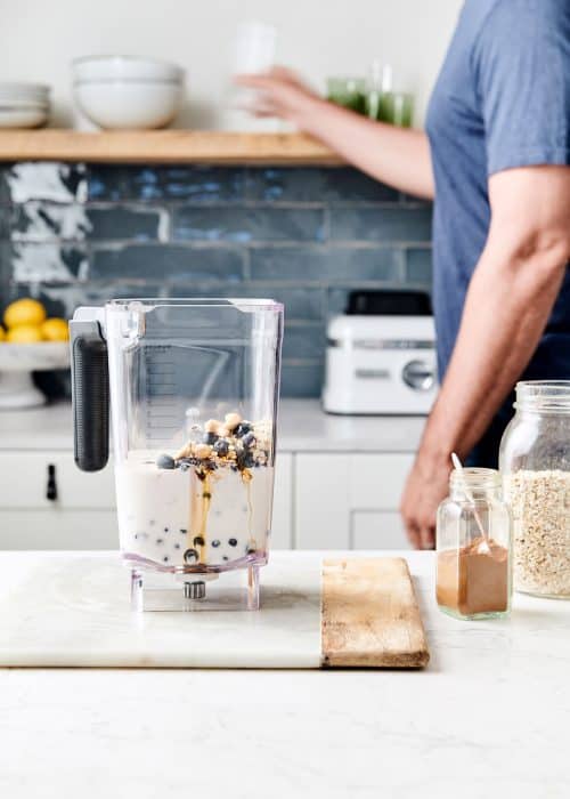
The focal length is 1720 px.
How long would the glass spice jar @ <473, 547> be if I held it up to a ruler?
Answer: I'd put the glass spice jar @ <473, 547> at 0.13 metres.
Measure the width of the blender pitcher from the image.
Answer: Probably around 0.17 metres.
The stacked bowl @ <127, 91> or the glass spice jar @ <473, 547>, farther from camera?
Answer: The stacked bowl is further away.
